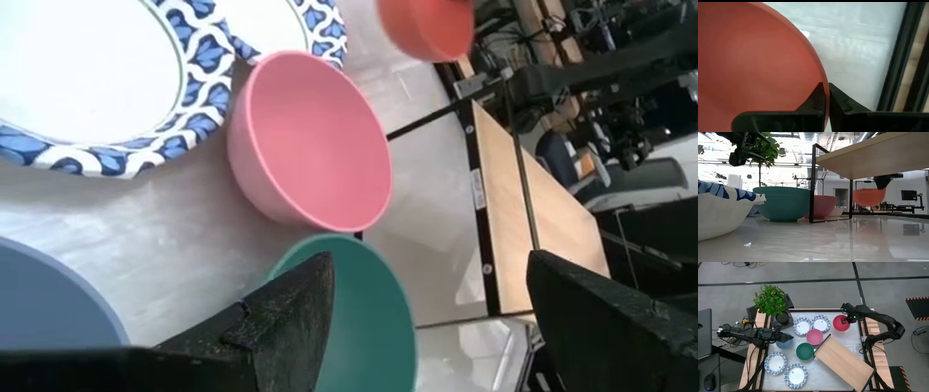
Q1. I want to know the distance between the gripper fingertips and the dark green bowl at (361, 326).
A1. 10.2 inches

